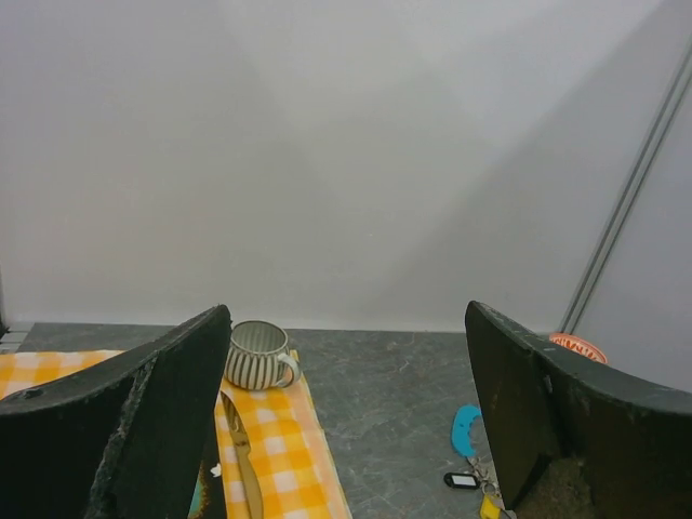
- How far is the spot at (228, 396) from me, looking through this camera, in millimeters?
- Approximately 603 mm
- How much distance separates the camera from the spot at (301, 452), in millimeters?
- Approximately 537 mm
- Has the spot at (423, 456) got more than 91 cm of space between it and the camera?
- Nope
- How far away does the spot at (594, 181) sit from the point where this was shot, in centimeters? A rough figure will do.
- Approximately 92 cm
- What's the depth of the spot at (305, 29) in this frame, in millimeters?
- Approximately 634 mm
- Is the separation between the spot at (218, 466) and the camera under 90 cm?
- Yep
